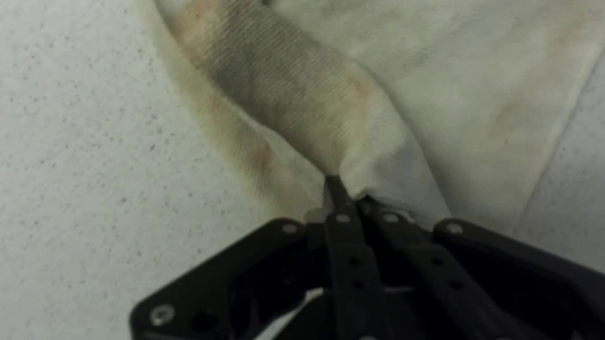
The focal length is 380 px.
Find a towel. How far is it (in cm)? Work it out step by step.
Pixel: (387, 74)
Endpoints: (181, 97), (576, 97)
Size in pixels = 576 − 181 = 395 px
True size ≈ 19.7 cm
Depth = focal length × true size ÷ size in pixels = 380 × 19.7 ÷ 395 = 19.0 cm
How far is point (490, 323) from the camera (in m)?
0.074
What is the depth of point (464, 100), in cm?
19.4
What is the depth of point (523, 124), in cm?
19.4
